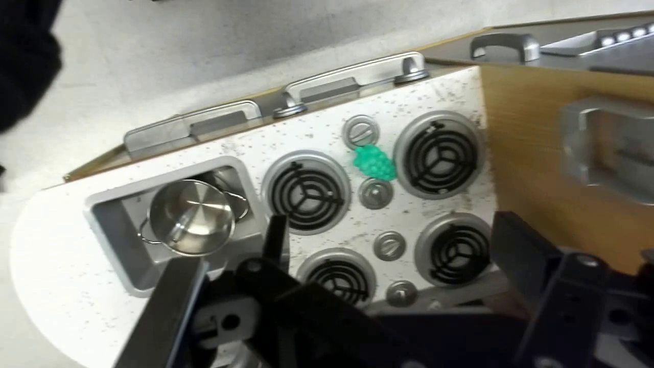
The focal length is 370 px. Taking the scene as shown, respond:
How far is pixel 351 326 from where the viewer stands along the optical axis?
0.082m

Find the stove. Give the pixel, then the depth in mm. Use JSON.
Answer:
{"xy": [358, 225], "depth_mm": 577}

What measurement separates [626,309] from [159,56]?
1091 millimetres

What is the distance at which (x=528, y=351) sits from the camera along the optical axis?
7.2cm

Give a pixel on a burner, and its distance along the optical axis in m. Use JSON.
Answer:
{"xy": [442, 159], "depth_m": 0.529}

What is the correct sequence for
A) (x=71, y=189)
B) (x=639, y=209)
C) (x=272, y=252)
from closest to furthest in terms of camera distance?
1. (x=272, y=252)
2. (x=639, y=209)
3. (x=71, y=189)

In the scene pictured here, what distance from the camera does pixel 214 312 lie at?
11.0 cm

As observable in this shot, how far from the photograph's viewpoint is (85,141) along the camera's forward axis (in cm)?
104.4

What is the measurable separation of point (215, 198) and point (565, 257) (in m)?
0.505

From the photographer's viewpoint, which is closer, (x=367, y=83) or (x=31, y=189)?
(x=367, y=83)

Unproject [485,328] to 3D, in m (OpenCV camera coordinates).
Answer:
(0.038, 0.035, 0.090)

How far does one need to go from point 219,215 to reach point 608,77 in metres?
0.498

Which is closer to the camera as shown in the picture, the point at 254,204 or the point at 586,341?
the point at 586,341

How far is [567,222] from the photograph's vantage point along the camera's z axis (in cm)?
41.9

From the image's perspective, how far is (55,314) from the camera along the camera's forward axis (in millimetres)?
603

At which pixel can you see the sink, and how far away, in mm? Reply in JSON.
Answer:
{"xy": [116, 240], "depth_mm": 567}

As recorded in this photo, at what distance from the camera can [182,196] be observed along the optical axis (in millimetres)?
571

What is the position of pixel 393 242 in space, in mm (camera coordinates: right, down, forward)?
(104, 90, 585)

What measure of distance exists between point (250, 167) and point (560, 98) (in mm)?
384

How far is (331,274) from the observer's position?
0.594m
